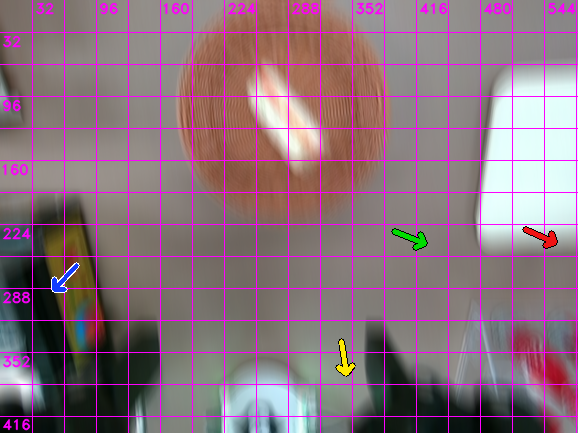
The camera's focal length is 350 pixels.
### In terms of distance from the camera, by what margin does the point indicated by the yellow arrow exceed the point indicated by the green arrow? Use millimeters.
107 millimetres

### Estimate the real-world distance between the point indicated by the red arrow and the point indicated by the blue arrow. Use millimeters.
814 millimetres

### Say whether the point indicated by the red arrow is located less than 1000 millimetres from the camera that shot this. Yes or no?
yes

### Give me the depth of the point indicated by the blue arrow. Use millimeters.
518 millimetres

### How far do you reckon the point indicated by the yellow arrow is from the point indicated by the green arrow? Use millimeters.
317 millimetres

